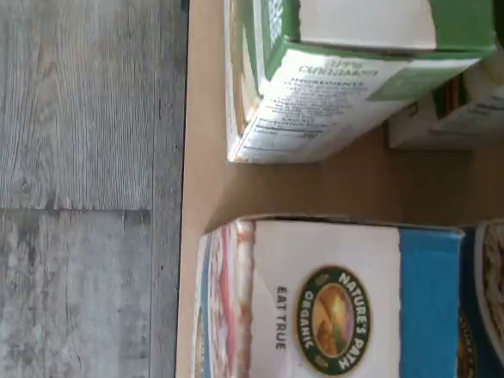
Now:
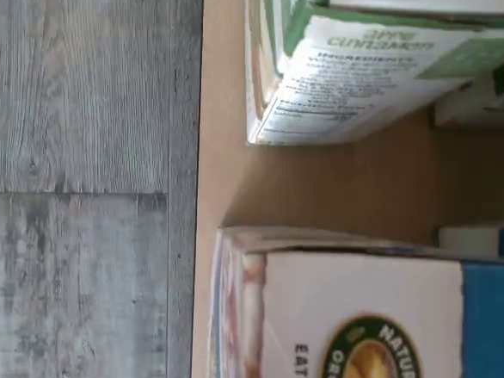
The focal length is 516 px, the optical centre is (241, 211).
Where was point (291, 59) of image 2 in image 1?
[270, 83]
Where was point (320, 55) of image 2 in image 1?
[293, 80]
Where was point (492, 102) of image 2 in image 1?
[434, 125]
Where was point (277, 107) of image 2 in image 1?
[256, 124]
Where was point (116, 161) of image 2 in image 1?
[104, 180]
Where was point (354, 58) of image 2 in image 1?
[319, 82]
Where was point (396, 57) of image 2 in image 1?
[350, 82]
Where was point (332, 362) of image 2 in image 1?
[305, 299]
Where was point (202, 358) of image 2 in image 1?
[186, 355]
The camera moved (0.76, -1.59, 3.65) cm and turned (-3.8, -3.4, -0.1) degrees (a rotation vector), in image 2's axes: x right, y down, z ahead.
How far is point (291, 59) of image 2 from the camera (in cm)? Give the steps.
In image 1: (270, 83)
Lens distortion: small
With the camera's turn undone = (270, 83) rotated by (3.8, 3.4, 0.1) degrees = (302, 45)
Parallax in y = 45 − 59 = -14 px
Pixels from centre = 45 − 211 = -166 px
Depth = (focal length × move down − pixels from centre × move ahead) ÷ parallax = (516 × (-1.59) − (-166) × 3.65) ÷ (-14) = (-820.44 − (-605.9)) ÷ (-14) = -214.54 ÷ (-14) = 15.3 cm
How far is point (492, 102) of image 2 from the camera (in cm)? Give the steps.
In image 1: (434, 125)
Lens distortion: small
With the camera's turn undone = (434, 125) rotated by (3.8, 3.4, 0.1) degrees = (473, 87)
Parallax in x = 473 − 492 = -19 px
Pixels from centre = 473 − 241 = 232 px
Depth = (focal length × move right − pixels from centre × move ahead) ÷ parallax = (516 × 0.76 − 232 × 3.65) ÷ (-19) = (392.16 − 846.8) ÷ (-19) = -454.64 ÷ (-19) = 23.9 cm
